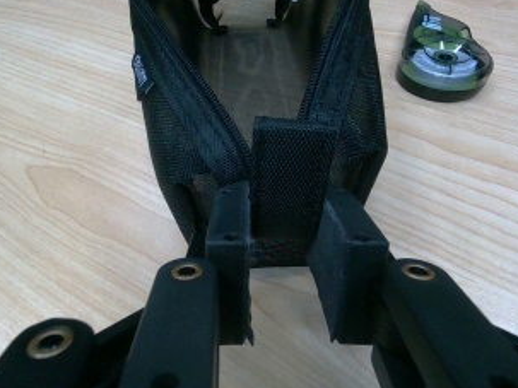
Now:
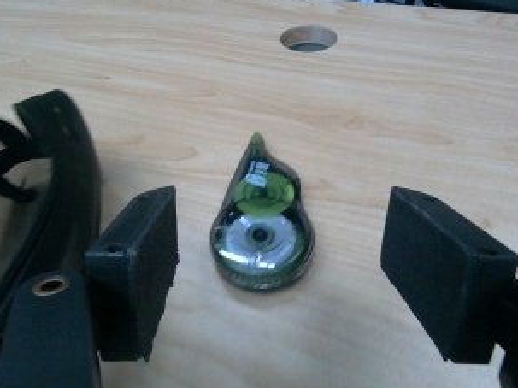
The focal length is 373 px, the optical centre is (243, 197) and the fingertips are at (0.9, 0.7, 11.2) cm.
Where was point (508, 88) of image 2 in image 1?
out of view
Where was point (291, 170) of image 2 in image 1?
[460, 21]
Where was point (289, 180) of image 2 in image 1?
[461, 27]
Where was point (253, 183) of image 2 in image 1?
[430, 28]
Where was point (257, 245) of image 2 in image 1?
[445, 61]
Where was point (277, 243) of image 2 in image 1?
[463, 61]
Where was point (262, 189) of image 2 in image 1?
[439, 31]
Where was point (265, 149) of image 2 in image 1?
[433, 9]
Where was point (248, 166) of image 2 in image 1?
[422, 18]
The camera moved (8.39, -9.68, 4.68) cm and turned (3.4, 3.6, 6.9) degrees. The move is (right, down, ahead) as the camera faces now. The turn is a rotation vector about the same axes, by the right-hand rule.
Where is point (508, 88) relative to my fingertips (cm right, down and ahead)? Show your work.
Same point in image 1: out of view, so can't triangulate
Depth ≈ 25.6 cm
Right of the camera ≈ 18.4 cm
Down from the camera ≈ -7.6 cm
From the fingertips = (right, down, depth) − fingertips = (18.4, -7.6, 25.6) − (0.9, 0.7, 11.2) = (17.5, -8.3, 14.4) cm
Would the fingertips close on that exact spot? no
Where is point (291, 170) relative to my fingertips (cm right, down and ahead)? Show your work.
Same point in image 1: (460, 21)
Lens distortion: small
Corrected for the turn = (460, 21) rotated by (-3.4, -3.6, -6.9) degrees = (405, 31)
Disparity in y = 31 − 170 = -139 px
Pixels from centre = 31 − 197 = -166 px
Depth = (focal length × move down − pixels from centre × move ahead) ÷ disparity = (373 × (-9.68) − (-166) × 4.68) ÷ (-139) = (-3610.64 − (-776.88)) ÷ (-139) = -2833.76 ÷ (-139) = 20.4 cm
Right of the camera = (x − centre x) × depth ÷ focal length = (291 − 243) × 20.4 ÷ 373 = 2.6 cm
Down from the camera = (y − centre y) × depth ÷ focal length = (170 − 197) × 20.4 ÷ 373 = -1.5 cm
From the fingertips = (right, down, depth) − fingertips = (2.6, -1.5, 20.4) − (0.9, 0.7, 11.2) = (1.7, -2.2, 9.2) cm
Would the fingertips close on that exact spot? no
